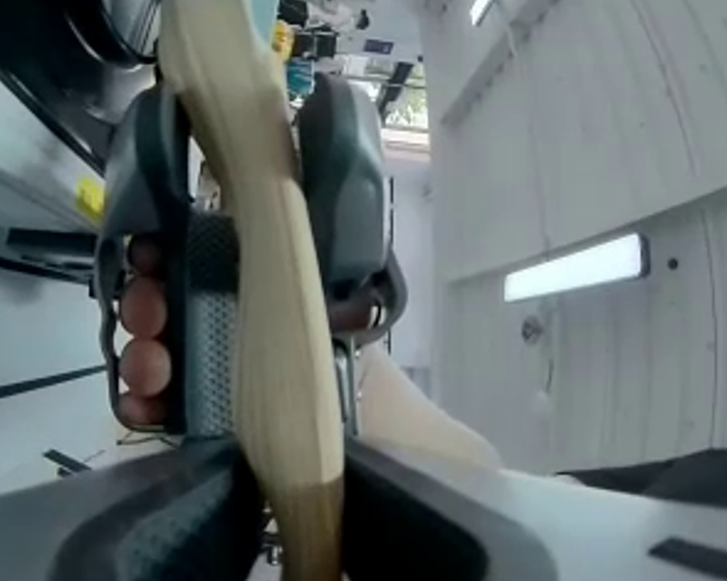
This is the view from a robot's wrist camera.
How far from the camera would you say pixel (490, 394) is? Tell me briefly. From the lens, pixel (490, 394) is about 3.468 meters away.
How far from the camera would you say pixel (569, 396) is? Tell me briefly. From the lens, pixel (569, 396) is about 2.479 meters away.
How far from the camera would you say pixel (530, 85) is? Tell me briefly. From the lens, pixel (530, 85) is about 2.853 meters away.
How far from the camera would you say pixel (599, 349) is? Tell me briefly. From the lens, pixel (599, 349) is about 2.253 meters away.
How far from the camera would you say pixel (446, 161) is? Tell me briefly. From the lens, pixel (446, 161) is about 4.160 meters away.
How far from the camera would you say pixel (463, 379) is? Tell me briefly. From the lens, pixel (463, 379) is about 4.007 meters away.
